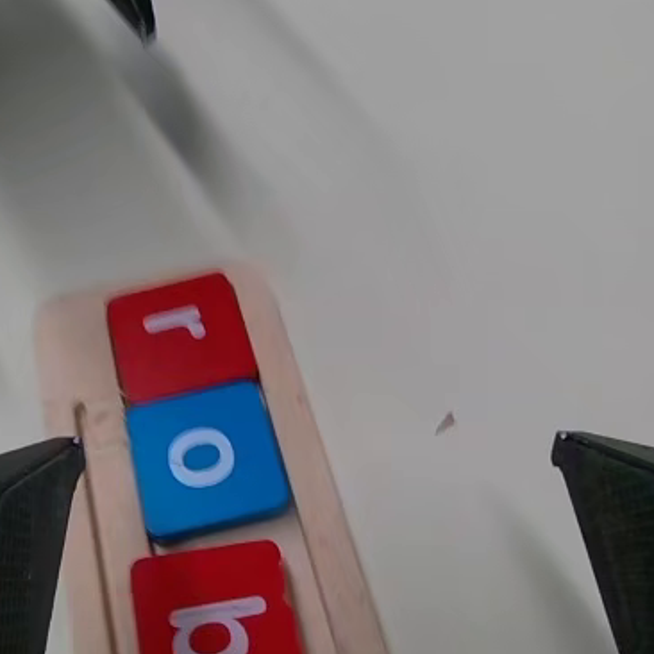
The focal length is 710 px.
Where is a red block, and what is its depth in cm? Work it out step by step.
Pixel: (217, 633)
Edge pixels: (141, 643), (293, 613)
Apparent size = sqrt((293 - 141)^2 + (643 - 613)^2) = 155 px
Real size: about 3.0 cm
Depth = focal length * real size / apparent size = 710 * 3.0 / 155 = 13.7 cm
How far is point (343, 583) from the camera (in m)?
0.147
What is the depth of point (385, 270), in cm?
18.4
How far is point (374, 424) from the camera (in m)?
0.166
